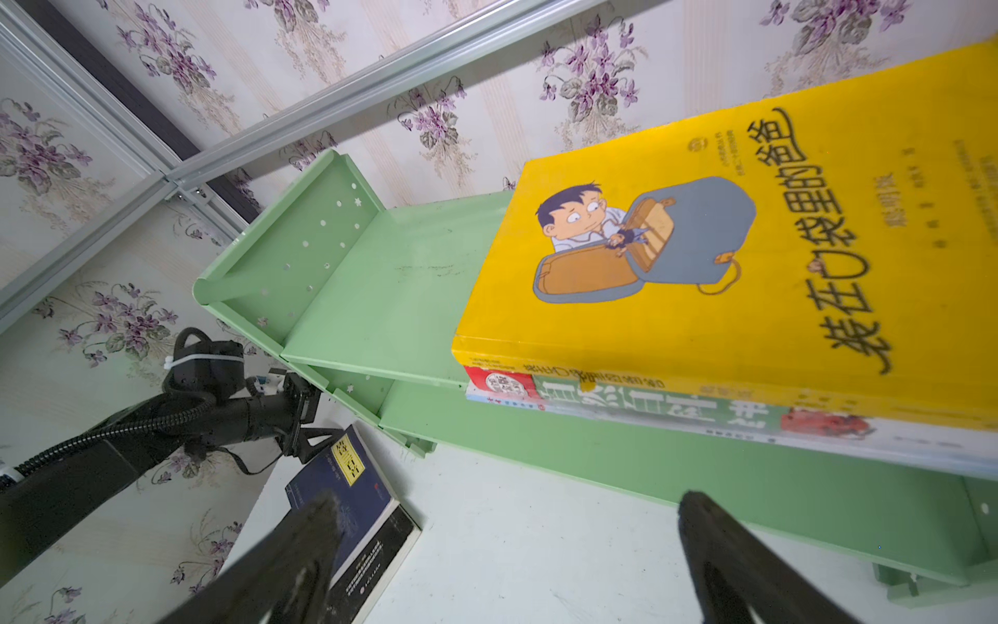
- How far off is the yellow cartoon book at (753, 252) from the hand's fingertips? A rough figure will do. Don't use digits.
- One hundred thirty-three millimetres
